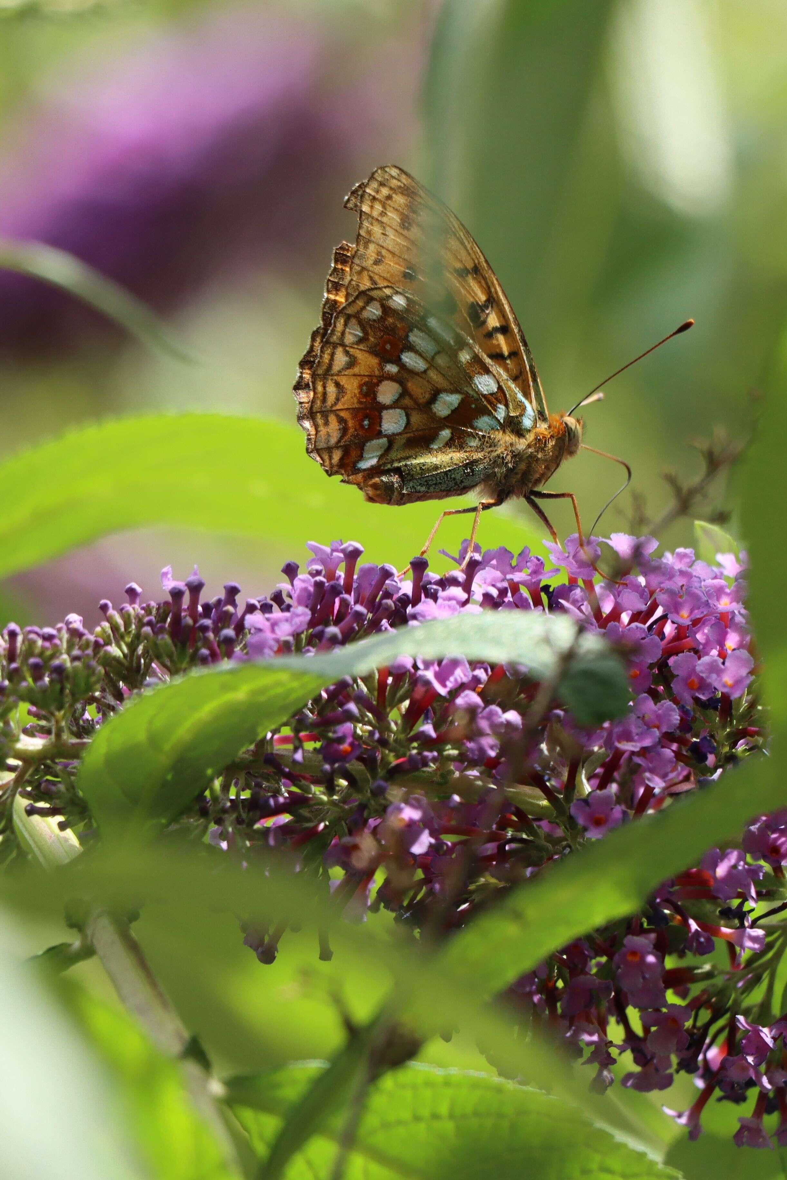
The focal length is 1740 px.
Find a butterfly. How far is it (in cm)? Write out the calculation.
Location: (425, 367)
Opposite edges: (358, 186), (471, 551)
Size in the image = √((471 − 358)² + (551 − 186)²) = 382 px
Physical size ≈ 4.7 cm
Depth = focal length × physical size ÷ size in the image = 1740 × 4.7 ÷ 382 = 21.4 cm
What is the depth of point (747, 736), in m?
0.16
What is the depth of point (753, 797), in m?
0.13
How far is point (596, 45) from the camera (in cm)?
22.4
